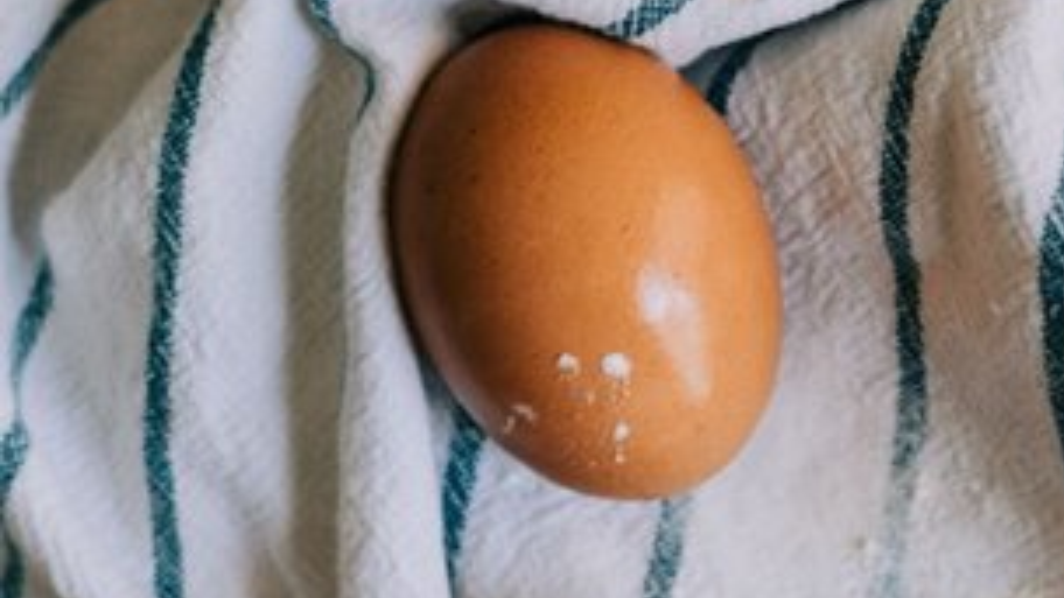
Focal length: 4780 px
* **the brown egg near 586,260 grip opening:** 41 mm.
* **the brown egg near 586,260 depth from viewpoint:** 525 mm.
